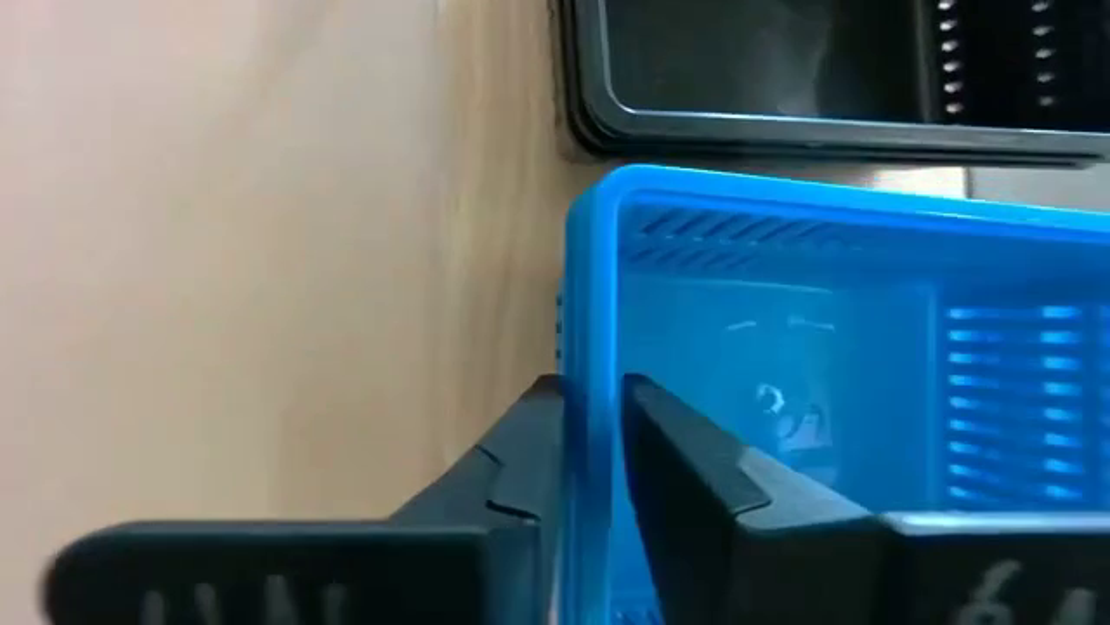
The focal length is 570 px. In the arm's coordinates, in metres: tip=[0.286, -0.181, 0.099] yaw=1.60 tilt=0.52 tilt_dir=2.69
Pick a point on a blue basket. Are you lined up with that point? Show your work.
Blue basket: at (873, 323)
Going straight down, the gripper lands at: (507, 387)
Gap right in the image: about 0.123 m
Gap up in the image: about 0.024 m
Image right, in the arm's axes = (cos(yaw), sin(yaw)) = (cos(1.60), sin(1.60)) = (-0.029, 1.000)
Image up, in the arm's axes = (-sin(yaw), cos(yaw)) = (-1.000, -0.029)
Move = gap right * image right + gap up * image up = 0.123 * (-0.029, 1.000) + 0.024 * (-1.000, -0.029) = (-0.028, 0.122) m
Target = tip + move = (0.286, -0.181) + (-0.028, 0.122) = (0.258, -0.059) m
Distance to move = sqrt((-0.028)^2 + 0.122^2) = 0.125 m
Lined up (within 0.02 m)? 0.125 >= 0.02, so no
